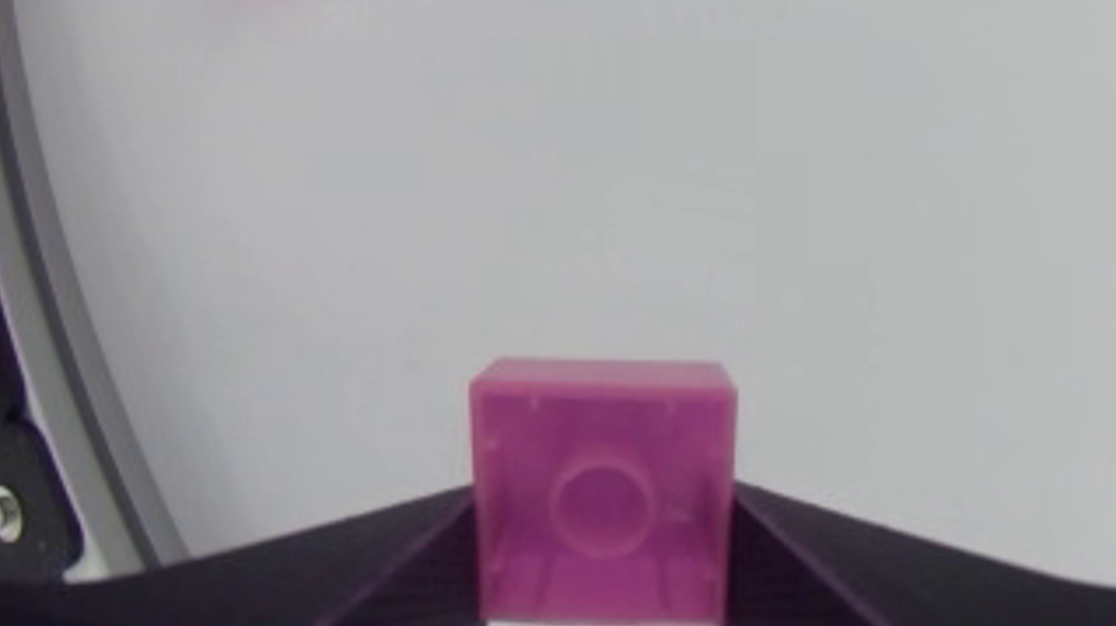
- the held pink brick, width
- 3.1 cm
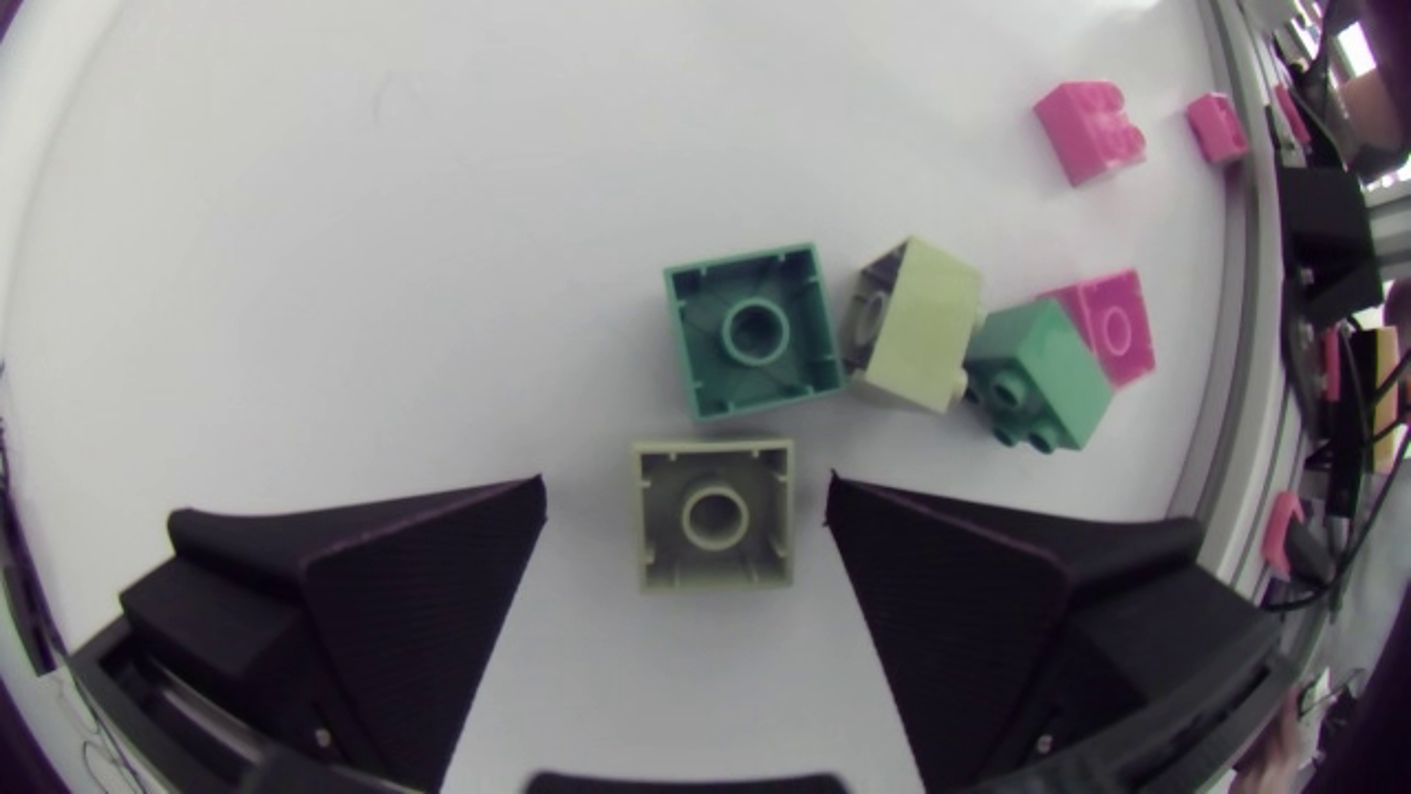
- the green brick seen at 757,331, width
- 3.0 cm
